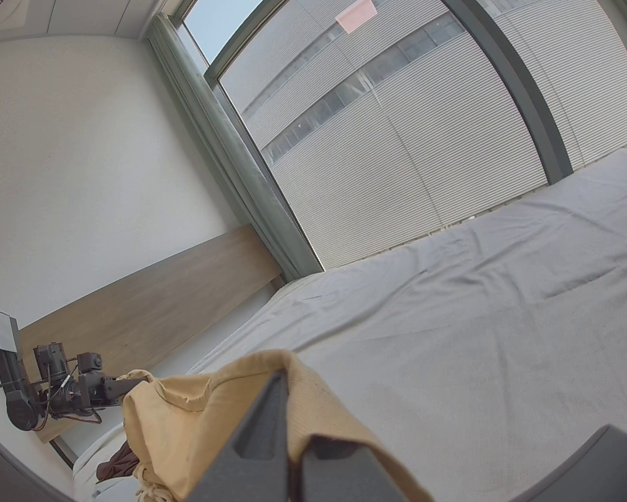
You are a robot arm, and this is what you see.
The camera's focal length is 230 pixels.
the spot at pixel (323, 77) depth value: 1083 mm.
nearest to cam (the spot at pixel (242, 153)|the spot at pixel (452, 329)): The spot at pixel (452, 329).
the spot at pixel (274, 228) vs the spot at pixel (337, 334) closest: The spot at pixel (337, 334).
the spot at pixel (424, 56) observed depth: 833 mm.
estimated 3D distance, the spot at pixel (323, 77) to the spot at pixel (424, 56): 542 mm.
